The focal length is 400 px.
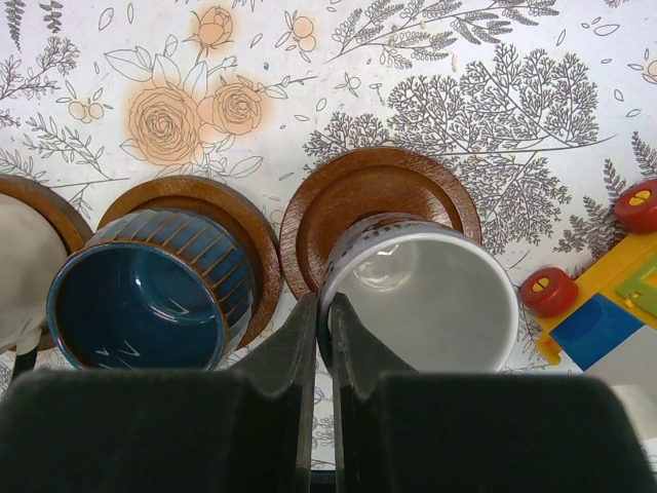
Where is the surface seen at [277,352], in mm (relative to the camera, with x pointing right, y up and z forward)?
(-11, -23, 90)

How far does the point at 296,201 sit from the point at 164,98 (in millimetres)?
89

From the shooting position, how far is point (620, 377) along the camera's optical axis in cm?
16.1

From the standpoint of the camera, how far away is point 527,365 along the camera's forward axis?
0.249 meters

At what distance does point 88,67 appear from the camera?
0.209m

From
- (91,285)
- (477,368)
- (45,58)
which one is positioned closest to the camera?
(477,368)

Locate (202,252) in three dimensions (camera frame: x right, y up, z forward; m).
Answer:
(-0.054, -0.001, 0.174)

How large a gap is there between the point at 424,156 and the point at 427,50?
5.2cm

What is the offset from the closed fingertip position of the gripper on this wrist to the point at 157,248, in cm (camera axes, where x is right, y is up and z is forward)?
(-6.7, 2.0, 1.2)

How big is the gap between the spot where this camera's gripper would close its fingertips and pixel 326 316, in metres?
0.021

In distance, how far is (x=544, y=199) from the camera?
218 millimetres

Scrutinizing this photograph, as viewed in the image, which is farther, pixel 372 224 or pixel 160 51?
pixel 160 51

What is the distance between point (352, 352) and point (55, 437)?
65 millimetres

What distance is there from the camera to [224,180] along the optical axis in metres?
0.224

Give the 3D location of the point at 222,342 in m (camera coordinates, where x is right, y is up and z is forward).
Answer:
(-0.046, -0.040, 0.174)

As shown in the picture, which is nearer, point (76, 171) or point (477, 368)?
point (477, 368)

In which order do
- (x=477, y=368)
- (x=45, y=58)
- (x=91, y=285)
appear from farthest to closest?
1. (x=45, y=58)
2. (x=91, y=285)
3. (x=477, y=368)

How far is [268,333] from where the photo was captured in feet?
0.825

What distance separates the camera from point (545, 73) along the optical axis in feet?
0.653

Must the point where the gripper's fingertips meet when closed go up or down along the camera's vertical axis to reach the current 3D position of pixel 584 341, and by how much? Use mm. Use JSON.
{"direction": "down", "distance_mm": 23}

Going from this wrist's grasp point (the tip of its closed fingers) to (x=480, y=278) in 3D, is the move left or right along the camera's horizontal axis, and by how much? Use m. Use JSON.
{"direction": "right", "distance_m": 0.056}

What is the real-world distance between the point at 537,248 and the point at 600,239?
34mm

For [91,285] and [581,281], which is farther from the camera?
[581,281]

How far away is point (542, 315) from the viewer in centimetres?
21.7

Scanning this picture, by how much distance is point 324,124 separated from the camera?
21.2 cm

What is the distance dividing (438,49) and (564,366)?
0.199 m
